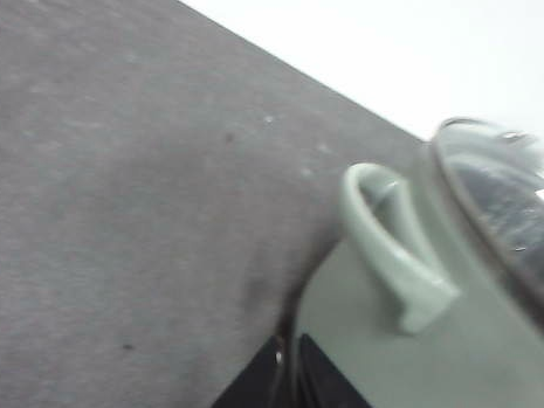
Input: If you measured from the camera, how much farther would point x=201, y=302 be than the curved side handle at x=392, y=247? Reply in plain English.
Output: About 0.119 m.
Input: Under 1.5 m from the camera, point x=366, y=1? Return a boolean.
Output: True
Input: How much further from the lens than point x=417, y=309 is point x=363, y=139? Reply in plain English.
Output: My estimate is 0.457 m.
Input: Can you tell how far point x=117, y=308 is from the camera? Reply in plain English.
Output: Depth: 0.271 m.
